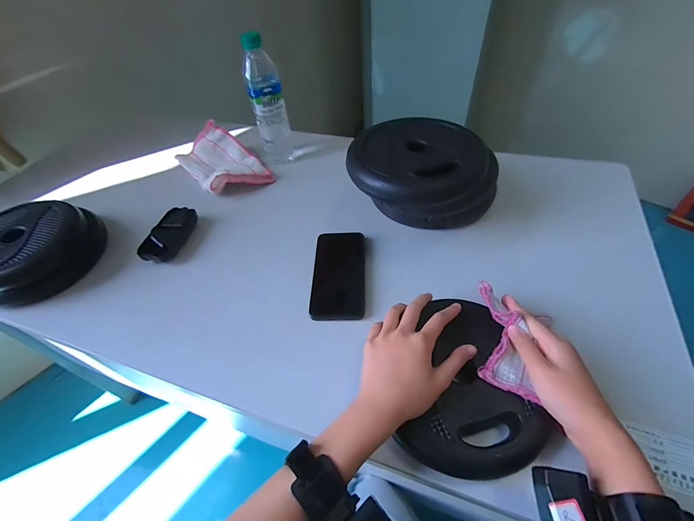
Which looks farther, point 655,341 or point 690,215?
point 690,215

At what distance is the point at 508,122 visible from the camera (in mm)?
1597

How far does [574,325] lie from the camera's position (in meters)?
0.42

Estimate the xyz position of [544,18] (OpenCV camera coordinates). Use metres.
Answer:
(0.830, -1.016, 1.379)

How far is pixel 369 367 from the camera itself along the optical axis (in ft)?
1.07

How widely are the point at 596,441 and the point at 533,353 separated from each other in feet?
0.27

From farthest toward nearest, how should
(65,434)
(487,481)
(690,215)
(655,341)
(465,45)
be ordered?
(690,215) > (465,45) > (65,434) > (655,341) > (487,481)

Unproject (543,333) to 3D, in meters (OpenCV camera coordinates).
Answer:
(0.198, 0.074, 0.331)

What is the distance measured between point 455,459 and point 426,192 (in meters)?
0.30

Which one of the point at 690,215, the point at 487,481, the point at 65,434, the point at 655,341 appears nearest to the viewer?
the point at 487,481

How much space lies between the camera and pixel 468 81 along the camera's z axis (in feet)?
4.49

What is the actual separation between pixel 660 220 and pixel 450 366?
1.85 m

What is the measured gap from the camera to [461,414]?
320 mm

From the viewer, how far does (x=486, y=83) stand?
1.52m

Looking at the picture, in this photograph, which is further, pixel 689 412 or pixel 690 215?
pixel 690 215

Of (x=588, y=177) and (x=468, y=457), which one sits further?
(x=588, y=177)

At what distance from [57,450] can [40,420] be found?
12.2 centimetres

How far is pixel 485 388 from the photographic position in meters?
0.33

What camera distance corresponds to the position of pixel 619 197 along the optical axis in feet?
1.68

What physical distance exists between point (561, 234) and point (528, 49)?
1390 millimetres

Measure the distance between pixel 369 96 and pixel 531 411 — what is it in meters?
1.45

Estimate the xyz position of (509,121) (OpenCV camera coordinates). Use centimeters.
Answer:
(78.7, -67.5, 159.4)

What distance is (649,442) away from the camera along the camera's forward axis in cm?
31.5
